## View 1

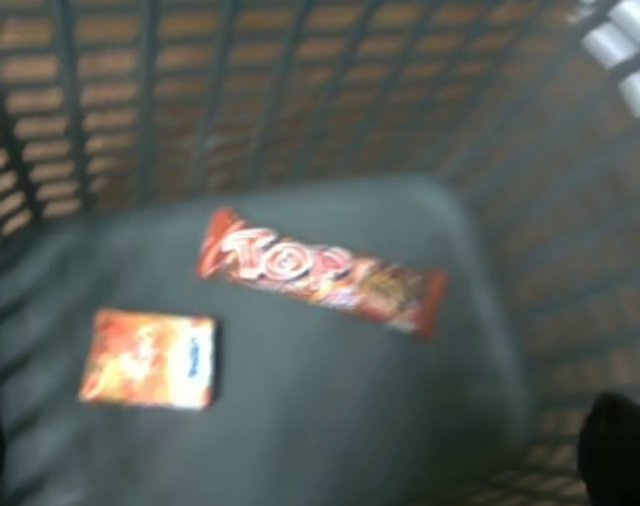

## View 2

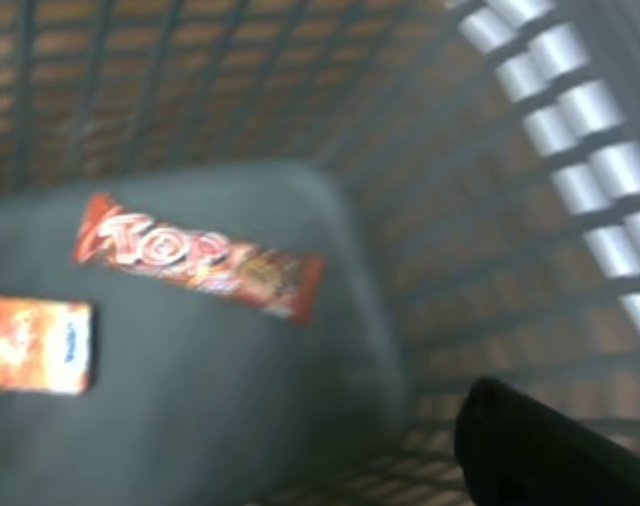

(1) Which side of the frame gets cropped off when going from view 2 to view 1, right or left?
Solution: right
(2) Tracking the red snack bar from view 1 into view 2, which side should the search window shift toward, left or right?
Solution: left
